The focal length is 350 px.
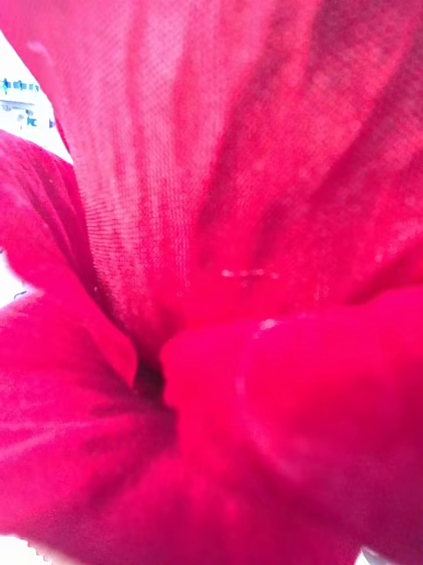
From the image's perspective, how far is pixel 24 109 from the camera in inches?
176.09
